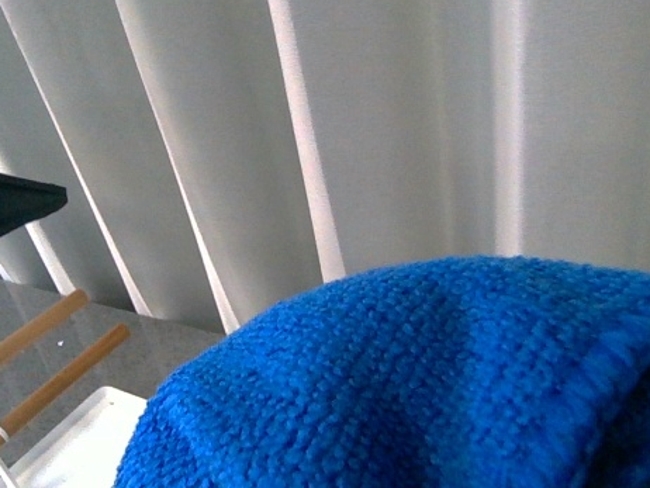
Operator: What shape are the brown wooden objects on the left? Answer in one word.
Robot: Cylindrical
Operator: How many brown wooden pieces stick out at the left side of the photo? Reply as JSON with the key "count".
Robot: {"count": 2}
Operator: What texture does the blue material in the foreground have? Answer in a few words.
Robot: Fuzzy, looped terry texture
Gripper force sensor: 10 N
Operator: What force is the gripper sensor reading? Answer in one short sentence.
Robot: The gripper force sensor reads 10 N.
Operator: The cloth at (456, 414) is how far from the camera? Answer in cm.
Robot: 7.1
